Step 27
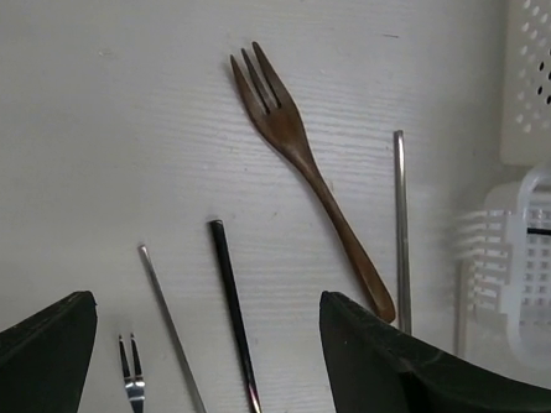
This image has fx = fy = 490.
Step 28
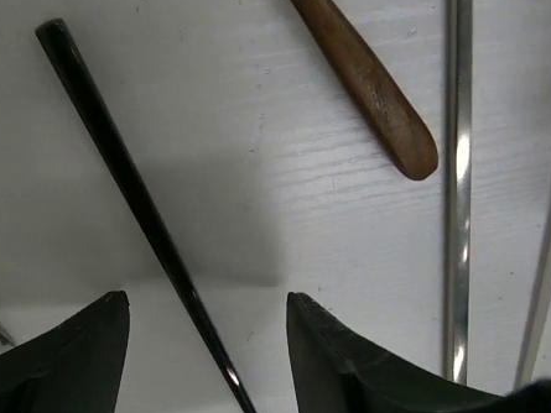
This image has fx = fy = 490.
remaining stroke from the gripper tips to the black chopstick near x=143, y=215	0.013 m
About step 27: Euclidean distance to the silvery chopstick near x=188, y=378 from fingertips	0.118 m
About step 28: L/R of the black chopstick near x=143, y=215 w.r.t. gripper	left
